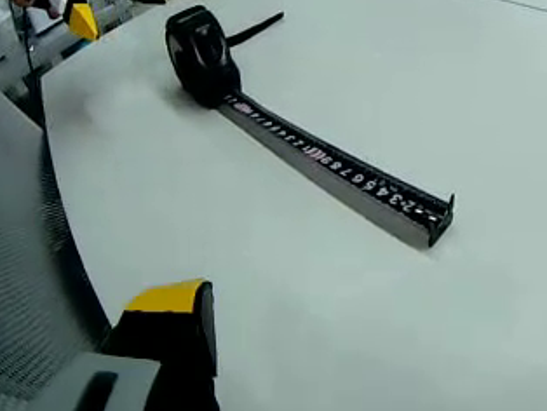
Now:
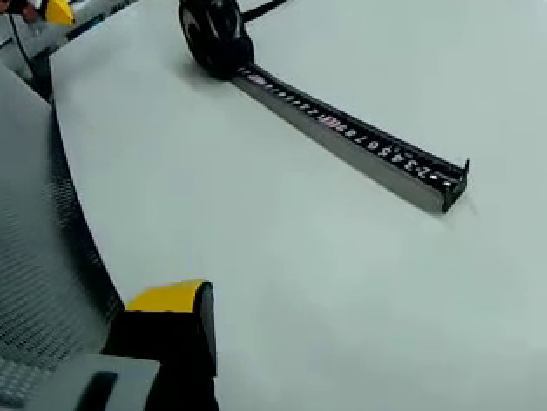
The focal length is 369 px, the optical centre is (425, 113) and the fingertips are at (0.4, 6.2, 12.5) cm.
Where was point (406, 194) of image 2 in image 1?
[392, 228]
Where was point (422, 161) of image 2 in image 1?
[407, 194]
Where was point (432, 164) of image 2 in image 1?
[418, 198]
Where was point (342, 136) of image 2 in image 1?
[327, 169]
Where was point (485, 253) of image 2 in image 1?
[472, 285]
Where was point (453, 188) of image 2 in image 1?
[439, 223]
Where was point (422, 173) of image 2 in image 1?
[407, 207]
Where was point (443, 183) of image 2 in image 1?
[428, 218]
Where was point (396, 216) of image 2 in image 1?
[383, 250]
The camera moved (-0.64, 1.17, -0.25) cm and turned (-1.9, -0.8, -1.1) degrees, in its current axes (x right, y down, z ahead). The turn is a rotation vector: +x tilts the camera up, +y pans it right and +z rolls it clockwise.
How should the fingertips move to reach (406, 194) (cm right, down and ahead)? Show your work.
Match in image 1: (392, 228)
Lens distortion: too large to triangulate
Depth ≈ 21.3 cm
Right of the camera = (x - centre x) * depth / focal length = (406 - 425) * 21.3 / 369 = -1.1 cm
Down from the camera = (y - centre y) * depth / focal length = (194 - 113) * 21.3 / 369 = 4.7 cm
From the fingertips = (right, down, depth) - fingertips = (-1.1, 4.7, 21.3) - (0.4, 6.2, 12.5) = (-1.5, -1.5, 8.8) cm
Would closing now pinch that exact spot? no
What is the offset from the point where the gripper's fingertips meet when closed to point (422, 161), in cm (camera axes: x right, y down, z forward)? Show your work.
Match in image 1: (407, 194)
Lens distortion: small
Corrected for the turn = (407, 194) rotated by (1.9, 0.8, 1.1) degrees = (411, 181)
Shift in y = 181 - 161 = 20 px
Pixels from centre = 181 - 113 = 68 px
Depth = (focal length * move down - pixels from centre * move ahead) / shift = (369 * 1.17 - 68 * (-0.25)) / 20 = (431.73 - (-17)) / 20 = 448.73 / 20 = 22.4 cm
Right of the camera = (x - centre x) * depth / focal length = (422 - 425) * 22.4 / 369 = -0.2 cm
Down from the camera = (y - centre y) * depth / focal length = (161 - 113) * 22.4 / 369 = 2.9 cm
From the fingertips = (right, down, depth) - fingertips = (-0.2, 2.9, 22.4) - (0.4, 6.2, 12.5) = (-0.6, -3.3, 9.9) cm
Would closing now pinch that exact spot? no
